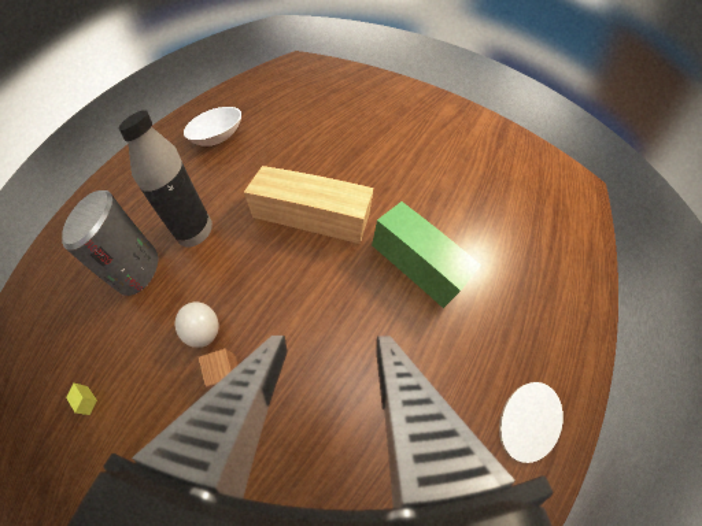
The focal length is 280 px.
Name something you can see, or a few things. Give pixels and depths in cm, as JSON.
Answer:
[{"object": "bottle", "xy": [165, 181], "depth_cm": 20.7}, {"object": "coaster", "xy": [531, 422], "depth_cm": 20.4}, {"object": "can", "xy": [110, 244], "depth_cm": 19.1}, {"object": "ball", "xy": [196, 325], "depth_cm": 20.7}, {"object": "block", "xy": [310, 203], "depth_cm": 27.2}, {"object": "cube", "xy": [81, 399], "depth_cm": 16.3}]

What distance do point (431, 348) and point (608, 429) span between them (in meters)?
1.32

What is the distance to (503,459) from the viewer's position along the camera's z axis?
0.625ft

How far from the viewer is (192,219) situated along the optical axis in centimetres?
26.4

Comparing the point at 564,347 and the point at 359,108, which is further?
the point at 359,108

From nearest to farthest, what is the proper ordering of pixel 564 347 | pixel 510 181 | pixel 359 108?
pixel 564 347 → pixel 510 181 → pixel 359 108

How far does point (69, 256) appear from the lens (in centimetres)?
27.0

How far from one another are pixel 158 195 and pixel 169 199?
0.042ft

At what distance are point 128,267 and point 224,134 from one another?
250 mm

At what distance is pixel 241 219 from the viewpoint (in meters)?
0.31

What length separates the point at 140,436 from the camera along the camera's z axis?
0.18 metres

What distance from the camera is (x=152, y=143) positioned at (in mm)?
181

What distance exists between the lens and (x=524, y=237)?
0.33 metres

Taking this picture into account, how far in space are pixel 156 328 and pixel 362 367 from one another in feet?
0.72

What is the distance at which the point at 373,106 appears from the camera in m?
0.47

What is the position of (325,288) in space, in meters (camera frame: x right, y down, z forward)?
(-0.025, 0.025, 0.275)

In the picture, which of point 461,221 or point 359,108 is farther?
point 359,108

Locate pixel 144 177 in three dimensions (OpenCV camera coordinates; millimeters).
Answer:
(-186, -77, 191)
